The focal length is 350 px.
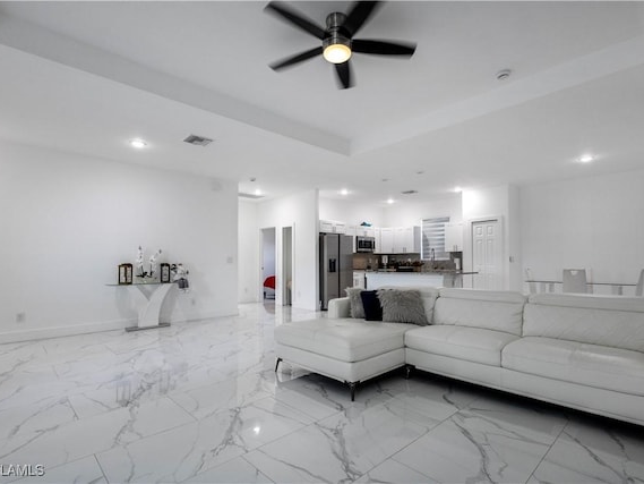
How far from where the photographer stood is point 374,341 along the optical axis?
3.03 m

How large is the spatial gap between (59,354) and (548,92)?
5.94 m

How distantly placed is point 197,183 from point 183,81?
3.35 metres

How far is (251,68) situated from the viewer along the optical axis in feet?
10.6

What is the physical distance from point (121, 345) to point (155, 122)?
287 cm

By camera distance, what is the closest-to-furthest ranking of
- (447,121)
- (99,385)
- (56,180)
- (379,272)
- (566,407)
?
(566,407) < (99,385) < (447,121) < (56,180) < (379,272)

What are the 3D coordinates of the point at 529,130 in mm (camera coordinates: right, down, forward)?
(2461, -1317, 4160)

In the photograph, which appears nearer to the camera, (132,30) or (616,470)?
(616,470)

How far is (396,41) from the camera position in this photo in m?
2.54

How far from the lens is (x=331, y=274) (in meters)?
7.97

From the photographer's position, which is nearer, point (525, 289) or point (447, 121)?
point (447, 121)

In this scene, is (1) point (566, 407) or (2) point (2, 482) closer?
(2) point (2, 482)

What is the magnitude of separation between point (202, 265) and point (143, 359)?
2789mm

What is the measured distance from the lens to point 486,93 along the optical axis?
3644 mm

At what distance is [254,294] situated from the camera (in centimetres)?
946

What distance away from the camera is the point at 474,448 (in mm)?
2083

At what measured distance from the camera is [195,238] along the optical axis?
21.6 feet

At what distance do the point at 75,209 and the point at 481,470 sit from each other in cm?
596

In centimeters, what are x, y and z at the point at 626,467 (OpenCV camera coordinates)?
(164, 121, 188)

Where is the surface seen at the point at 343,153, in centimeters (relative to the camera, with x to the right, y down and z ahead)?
(31, -127, 510)

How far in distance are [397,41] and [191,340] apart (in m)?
4.35

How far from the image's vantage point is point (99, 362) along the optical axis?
3.92 m

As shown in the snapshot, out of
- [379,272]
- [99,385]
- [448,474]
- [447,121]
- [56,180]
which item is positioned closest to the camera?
[448,474]
